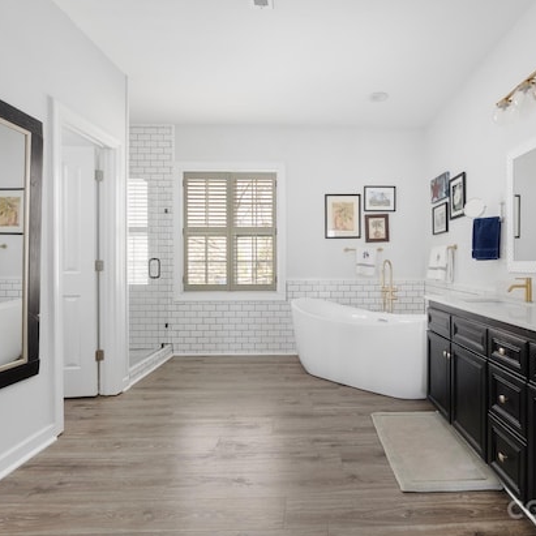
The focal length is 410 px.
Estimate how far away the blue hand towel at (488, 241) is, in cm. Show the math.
Opposite edges: (486, 217), (486, 260)
True size ≈ 35.8 cm
Size in the image = 260 - 217 = 43 px
Distance from the camera = focal length · true size / size in the image = 410 · 35.8 / 43 = 341.3 cm
